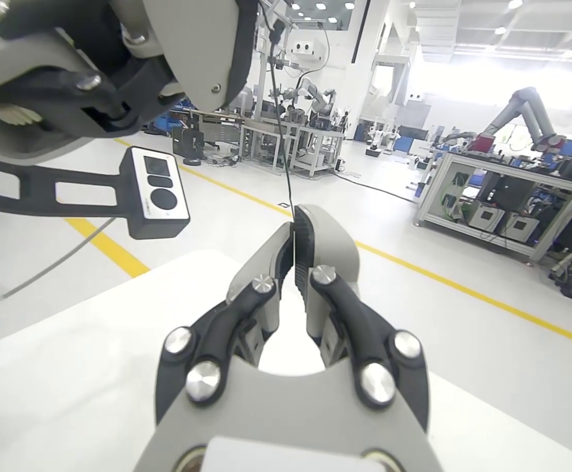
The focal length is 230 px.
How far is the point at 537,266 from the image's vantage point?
2421mm

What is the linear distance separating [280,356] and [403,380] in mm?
338

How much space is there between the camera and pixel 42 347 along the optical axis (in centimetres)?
31.7

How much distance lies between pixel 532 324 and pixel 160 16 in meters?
2.454

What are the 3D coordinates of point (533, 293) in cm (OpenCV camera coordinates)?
(214.3, 49.0, 195.5)

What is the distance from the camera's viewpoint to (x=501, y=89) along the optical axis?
494.8cm

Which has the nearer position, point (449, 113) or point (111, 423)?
point (111, 423)

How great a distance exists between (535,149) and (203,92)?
3.869 metres

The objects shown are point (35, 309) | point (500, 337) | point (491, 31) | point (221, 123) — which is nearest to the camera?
point (35, 309)

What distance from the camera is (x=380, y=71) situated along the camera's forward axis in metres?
5.533

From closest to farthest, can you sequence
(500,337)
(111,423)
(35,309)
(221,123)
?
(111,423)
(35,309)
(500,337)
(221,123)

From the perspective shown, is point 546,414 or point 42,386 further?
point 546,414

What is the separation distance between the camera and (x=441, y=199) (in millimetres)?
2728

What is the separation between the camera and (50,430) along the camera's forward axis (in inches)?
9.97

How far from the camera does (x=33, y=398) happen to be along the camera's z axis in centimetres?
27.2

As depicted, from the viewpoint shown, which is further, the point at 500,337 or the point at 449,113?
the point at 449,113

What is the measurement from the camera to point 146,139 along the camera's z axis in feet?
12.961

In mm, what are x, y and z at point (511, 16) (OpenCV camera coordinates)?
(4841, -4719, 4407)

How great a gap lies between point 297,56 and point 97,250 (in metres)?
5.034

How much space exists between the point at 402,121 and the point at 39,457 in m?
7.425

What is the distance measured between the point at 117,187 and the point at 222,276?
352mm

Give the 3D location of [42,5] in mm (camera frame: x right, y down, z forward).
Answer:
(-72, -68, 64)

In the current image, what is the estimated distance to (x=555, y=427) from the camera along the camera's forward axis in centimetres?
103.0
